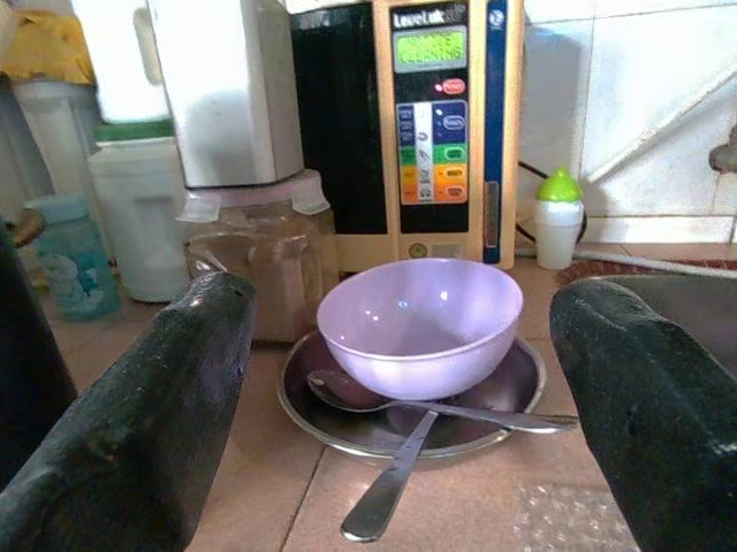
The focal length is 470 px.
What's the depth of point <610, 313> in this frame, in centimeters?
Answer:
About 8.3 centimeters
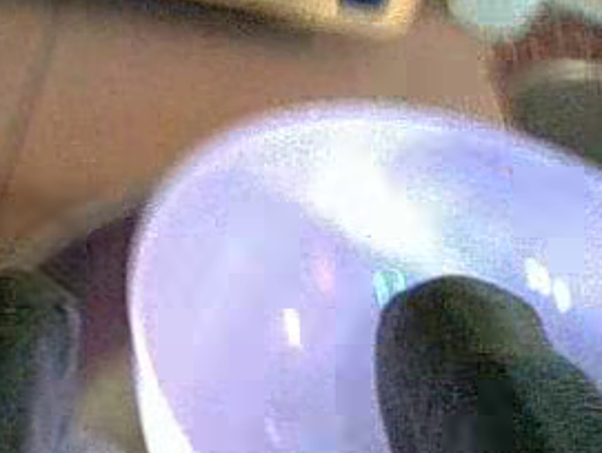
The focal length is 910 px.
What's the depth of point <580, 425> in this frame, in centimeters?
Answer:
About 7.4 centimeters
